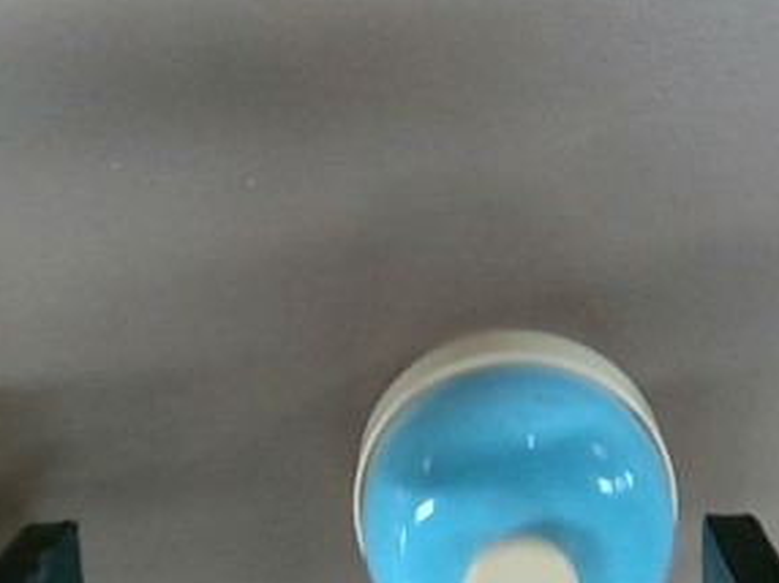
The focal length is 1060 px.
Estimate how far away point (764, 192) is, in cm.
20.9
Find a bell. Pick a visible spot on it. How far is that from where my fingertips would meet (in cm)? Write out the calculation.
Where the fingertips would meet: pixel (391, 538), depth ≈ 16.4 cm
Bell: pixel (518, 505), depth ≈ 18.2 cm
Ahead = object depth - fingertip depth = 18.2 - 16.4 = 1.8 cm
Right of the fingertips ≈ 2.1 cm
Down from the fingertips ≈ 0.1 cm
Straight-line distance = sqrt(ahead^2 + right^2 + down^2) = sqrt(1.8^2 + 2.1^2 + 0.1^2) = 2.8 cm
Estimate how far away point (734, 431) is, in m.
0.217
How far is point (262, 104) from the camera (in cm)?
20.7
